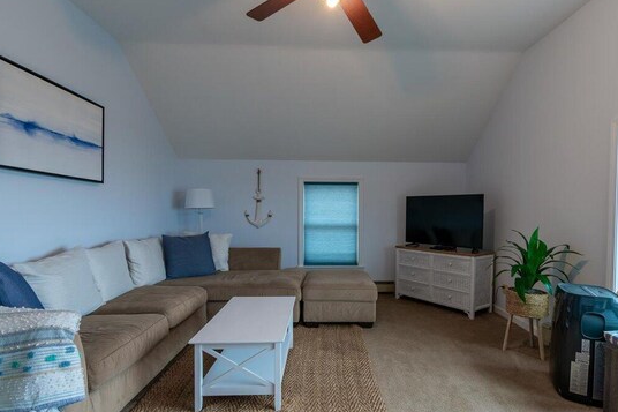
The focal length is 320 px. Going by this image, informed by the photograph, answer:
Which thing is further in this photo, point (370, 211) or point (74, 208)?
point (370, 211)

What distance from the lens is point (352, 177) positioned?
451 cm

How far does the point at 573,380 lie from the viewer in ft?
6.17

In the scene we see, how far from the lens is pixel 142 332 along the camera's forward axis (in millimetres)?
1972

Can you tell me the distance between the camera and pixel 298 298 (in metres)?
3.18

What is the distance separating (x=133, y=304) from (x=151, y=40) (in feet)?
7.91

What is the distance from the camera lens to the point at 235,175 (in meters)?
4.55

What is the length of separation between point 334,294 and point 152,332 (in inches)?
65.5

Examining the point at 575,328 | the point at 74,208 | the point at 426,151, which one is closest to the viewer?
the point at 575,328

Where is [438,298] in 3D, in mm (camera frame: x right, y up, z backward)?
(1546, -1088, -3695)

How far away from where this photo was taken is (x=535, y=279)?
2397 mm

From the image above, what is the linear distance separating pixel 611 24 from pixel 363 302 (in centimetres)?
294

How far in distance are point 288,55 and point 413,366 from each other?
3.04m

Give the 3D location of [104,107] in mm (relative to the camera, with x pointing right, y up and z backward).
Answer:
(-1836, 892, -3008)

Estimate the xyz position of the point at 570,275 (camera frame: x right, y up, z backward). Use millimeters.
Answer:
(2106, -555, -2427)

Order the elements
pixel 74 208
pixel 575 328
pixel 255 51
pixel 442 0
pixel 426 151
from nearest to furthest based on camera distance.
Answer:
pixel 575 328, pixel 442 0, pixel 74 208, pixel 255 51, pixel 426 151

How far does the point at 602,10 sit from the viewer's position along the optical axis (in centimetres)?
211

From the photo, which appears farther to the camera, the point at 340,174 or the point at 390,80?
the point at 340,174

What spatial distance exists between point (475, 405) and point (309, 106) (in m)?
3.20

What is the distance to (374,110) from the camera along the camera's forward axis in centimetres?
377

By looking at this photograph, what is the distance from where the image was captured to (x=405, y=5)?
237 cm

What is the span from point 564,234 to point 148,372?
3276mm
